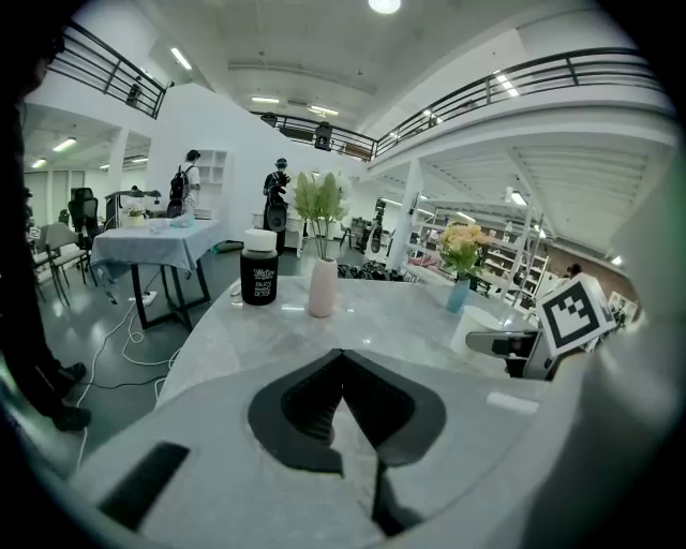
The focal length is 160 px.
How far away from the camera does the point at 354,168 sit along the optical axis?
14.513ft

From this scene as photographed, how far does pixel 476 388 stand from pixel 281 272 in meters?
2.405

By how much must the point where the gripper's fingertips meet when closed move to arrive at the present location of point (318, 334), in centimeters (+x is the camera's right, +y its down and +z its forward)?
(-5.5, 6.8, 18.6)

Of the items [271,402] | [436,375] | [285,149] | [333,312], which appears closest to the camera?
[271,402]

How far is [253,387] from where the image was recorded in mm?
167

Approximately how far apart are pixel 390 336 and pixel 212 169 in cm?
374.0

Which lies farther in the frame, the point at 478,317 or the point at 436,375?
the point at 436,375

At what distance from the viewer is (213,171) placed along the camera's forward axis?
7.346ft

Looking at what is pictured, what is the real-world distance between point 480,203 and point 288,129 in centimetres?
494.3

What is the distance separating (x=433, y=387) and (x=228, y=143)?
396.9cm

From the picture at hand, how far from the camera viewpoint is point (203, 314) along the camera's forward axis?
44.09 inches

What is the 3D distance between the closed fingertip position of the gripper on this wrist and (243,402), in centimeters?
16.8

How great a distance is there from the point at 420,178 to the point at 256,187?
3.140 meters

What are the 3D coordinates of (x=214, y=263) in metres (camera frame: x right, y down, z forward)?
(-1.963, -0.112, 2.097)

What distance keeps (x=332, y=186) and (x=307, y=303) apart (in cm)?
26.9

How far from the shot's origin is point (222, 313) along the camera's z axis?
10.91 inches

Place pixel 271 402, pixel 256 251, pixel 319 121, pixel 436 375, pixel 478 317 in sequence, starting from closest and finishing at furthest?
pixel 271 402
pixel 478 317
pixel 436 375
pixel 256 251
pixel 319 121

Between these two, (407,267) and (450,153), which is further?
(407,267)

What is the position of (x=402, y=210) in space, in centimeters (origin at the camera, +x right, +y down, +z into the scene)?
(111.8, -113.7, 286.8)

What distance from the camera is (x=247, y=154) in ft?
7.900

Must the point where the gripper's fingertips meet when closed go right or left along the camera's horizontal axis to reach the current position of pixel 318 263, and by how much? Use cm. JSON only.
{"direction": "left", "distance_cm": 5.6}

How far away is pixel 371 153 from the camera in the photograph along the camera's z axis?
4.251 meters

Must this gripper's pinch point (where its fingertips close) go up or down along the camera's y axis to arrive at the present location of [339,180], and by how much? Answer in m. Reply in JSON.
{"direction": "up", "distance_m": 0.211}

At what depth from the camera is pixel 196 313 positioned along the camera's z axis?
43.34 inches

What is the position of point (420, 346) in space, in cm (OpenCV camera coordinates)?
(16.4, 16.2, 30.6)

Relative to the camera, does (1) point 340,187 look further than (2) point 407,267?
No

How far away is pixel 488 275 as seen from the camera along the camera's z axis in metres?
1.612
